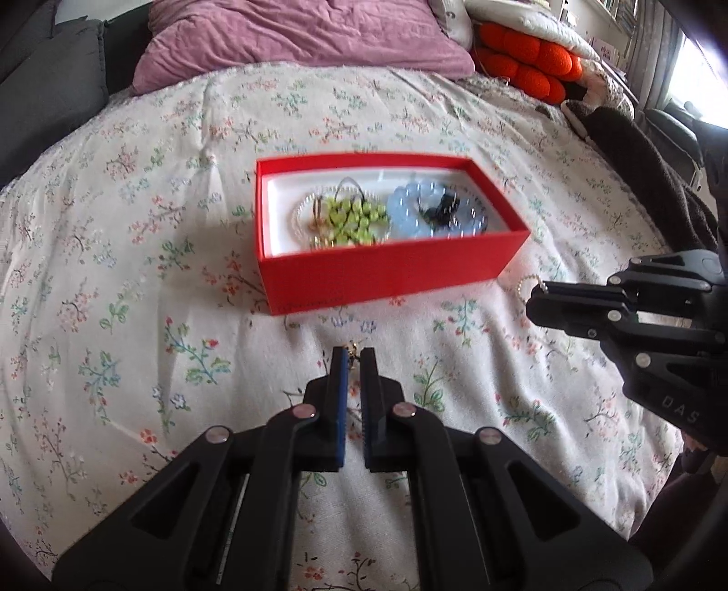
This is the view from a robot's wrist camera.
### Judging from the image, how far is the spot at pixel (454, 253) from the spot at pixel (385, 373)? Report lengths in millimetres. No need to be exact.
83

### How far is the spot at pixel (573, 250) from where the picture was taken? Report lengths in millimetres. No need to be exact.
241

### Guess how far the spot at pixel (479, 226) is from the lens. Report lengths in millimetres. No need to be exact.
189

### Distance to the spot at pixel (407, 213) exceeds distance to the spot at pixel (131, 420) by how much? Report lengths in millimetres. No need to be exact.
68

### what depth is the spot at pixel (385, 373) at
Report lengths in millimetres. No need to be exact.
158

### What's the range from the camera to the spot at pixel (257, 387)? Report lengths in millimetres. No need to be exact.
142

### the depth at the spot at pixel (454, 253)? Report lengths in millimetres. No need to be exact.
163

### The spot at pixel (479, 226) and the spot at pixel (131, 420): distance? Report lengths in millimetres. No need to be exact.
268

